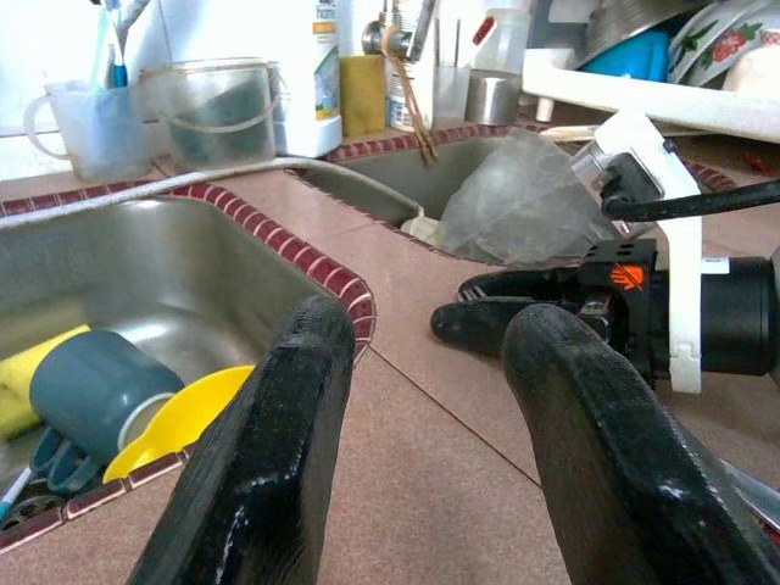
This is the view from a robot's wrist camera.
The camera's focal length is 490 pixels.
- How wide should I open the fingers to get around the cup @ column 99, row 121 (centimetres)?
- About 10.1 centimetres, judging by the image.
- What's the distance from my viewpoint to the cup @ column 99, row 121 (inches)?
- Looks like 16.5 inches.
